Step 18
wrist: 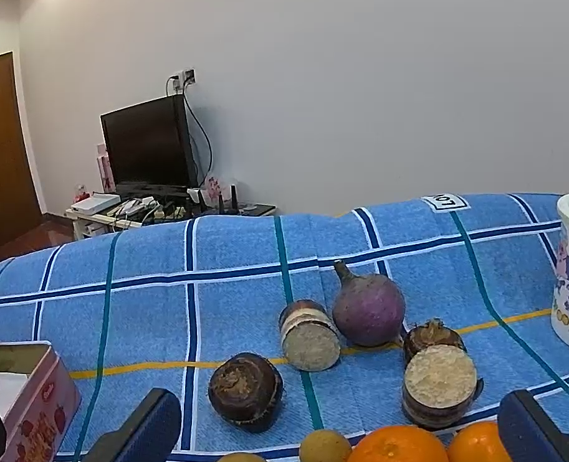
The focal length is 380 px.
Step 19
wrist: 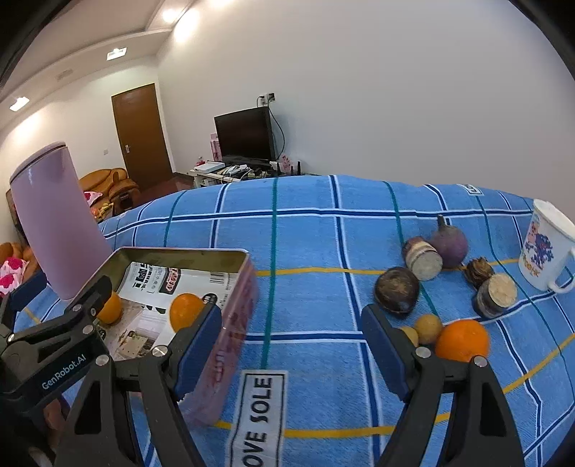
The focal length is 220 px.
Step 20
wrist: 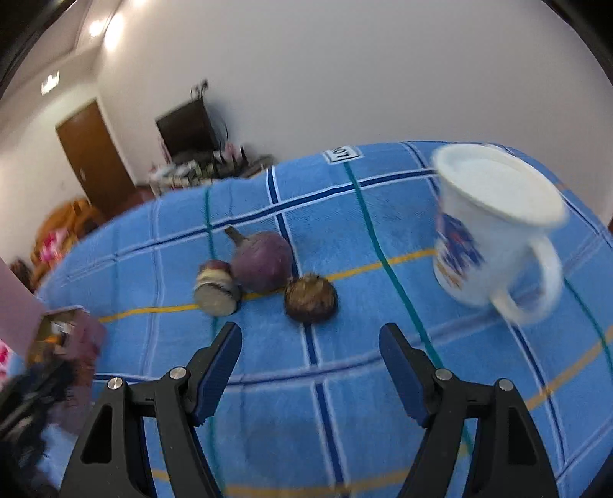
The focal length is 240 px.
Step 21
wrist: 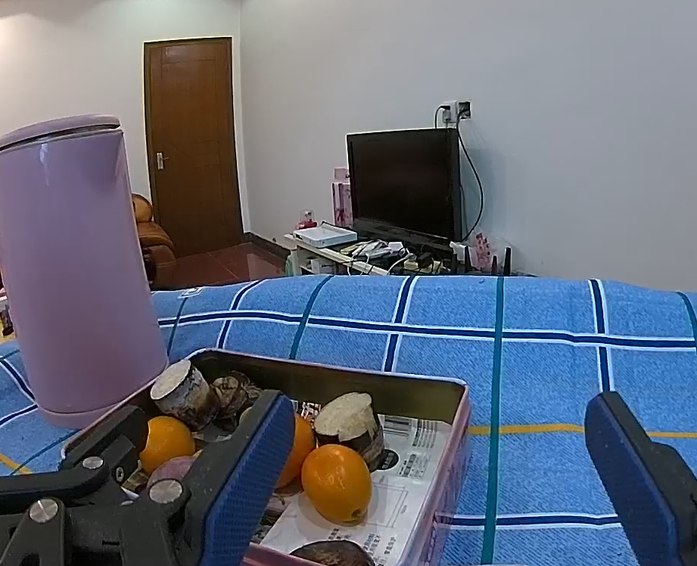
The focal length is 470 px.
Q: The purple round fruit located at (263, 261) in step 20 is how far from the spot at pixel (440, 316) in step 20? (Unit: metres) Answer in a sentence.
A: The direct distance between the spot at pixel (440, 316) in step 20 and the purple round fruit located at (263, 261) in step 20 works out to 0.140 meters.
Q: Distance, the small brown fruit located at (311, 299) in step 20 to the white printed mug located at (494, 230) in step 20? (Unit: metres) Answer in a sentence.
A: The 3D distance between the small brown fruit located at (311, 299) in step 20 and the white printed mug located at (494, 230) in step 20 comes to 0.126 meters.
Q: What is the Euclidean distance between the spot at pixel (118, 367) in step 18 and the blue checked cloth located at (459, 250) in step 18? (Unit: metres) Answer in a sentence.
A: The real-world distance between the spot at pixel (118, 367) in step 18 and the blue checked cloth located at (459, 250) in step 18 is approximately 0.288 meters.
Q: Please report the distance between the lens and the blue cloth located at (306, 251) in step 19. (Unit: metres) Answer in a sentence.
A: Relative to the camera, the blue cloth located at (306, 251) in step 19 sits at a depth of 0.252 meters.
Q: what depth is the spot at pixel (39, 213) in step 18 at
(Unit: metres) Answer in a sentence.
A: The picture puts the spot at pixel (39, 213) in step 18 at a depth of 3.791 meters.
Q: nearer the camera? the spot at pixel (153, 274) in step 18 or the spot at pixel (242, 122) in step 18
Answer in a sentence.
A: The nearer to the camera, of the spot at pixel (153, 274) in step 18 and the spot at pixel (242, 122) in step 18, is the spot at pixel (153, 274) in step 18.
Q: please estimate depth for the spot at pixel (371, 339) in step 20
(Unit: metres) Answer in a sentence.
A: The estimated depth of the spot at pixel (371, 339) in step 20 from the camera is 0.153 meters.
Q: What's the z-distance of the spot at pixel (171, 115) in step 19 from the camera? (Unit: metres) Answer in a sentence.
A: Along the camera's viewing axis, the spot at pixel (171, 115) in step 19 is 2.868 meters out.
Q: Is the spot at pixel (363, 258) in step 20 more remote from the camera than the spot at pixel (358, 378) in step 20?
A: Yes
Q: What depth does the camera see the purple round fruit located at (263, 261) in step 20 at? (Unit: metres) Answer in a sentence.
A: Measured from the camera, the purple round fruit located at (263, 261) in step 20 is 0.175 meters away.
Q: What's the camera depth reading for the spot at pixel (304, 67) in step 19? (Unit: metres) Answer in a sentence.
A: The estimated depth of the spot at pixel (304, 67) in step 19 from the camera is 1.129 meters.
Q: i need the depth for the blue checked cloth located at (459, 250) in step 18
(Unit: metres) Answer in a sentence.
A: The blue checked cloth located at (459, 250) in step 18 has a depth from the camera of 0.292 meters.
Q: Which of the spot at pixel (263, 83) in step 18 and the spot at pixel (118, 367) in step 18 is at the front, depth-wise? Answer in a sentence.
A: Checking the spot at pixel (263, 83) in step 18 against the spot at pixel (118, 367) in step 18, the one with less depth is the spot at pixel (118, 367) in step 18.
